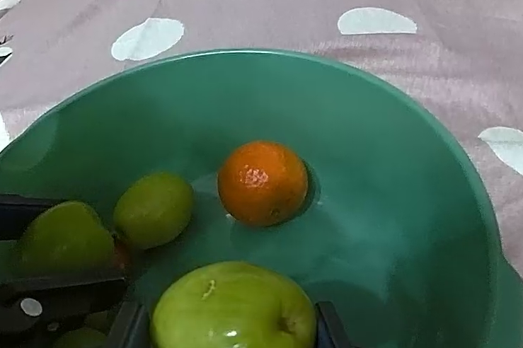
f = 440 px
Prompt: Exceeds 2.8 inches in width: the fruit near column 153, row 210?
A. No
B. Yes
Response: A

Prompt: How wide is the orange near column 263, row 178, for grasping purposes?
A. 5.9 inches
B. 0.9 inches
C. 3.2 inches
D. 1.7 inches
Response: D

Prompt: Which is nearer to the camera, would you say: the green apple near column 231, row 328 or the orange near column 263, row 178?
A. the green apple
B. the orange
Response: A

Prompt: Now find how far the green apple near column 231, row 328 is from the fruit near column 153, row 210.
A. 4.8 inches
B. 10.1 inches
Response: A

